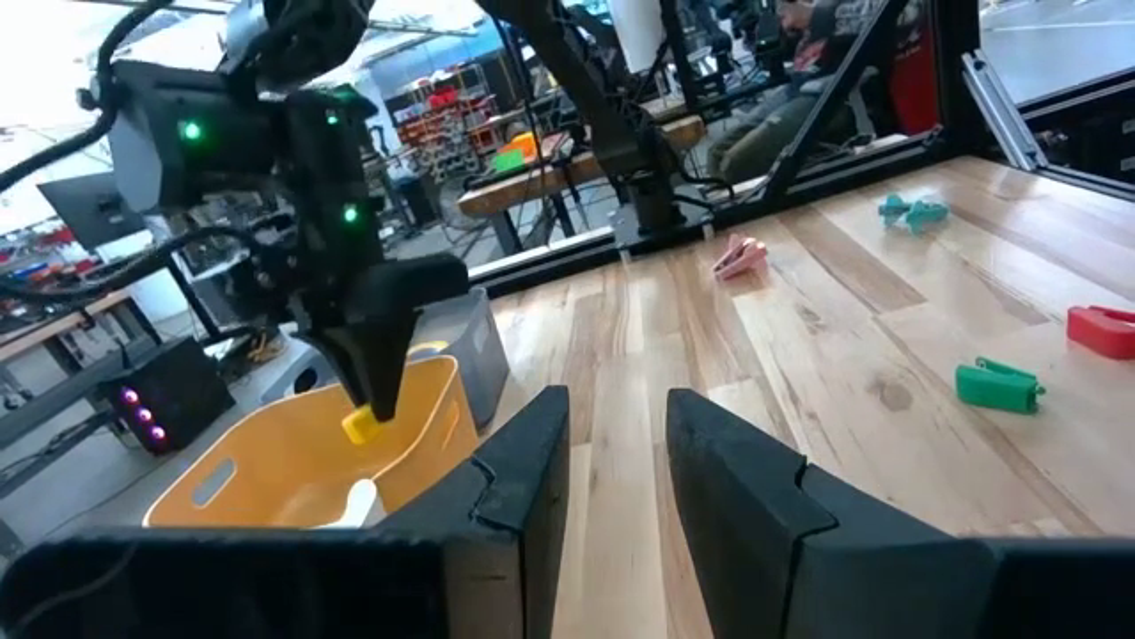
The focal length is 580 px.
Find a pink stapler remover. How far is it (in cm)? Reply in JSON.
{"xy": [747, 254], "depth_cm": 59.0}
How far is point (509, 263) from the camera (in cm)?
84.5
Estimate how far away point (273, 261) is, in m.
0.321
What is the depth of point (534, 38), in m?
0.571
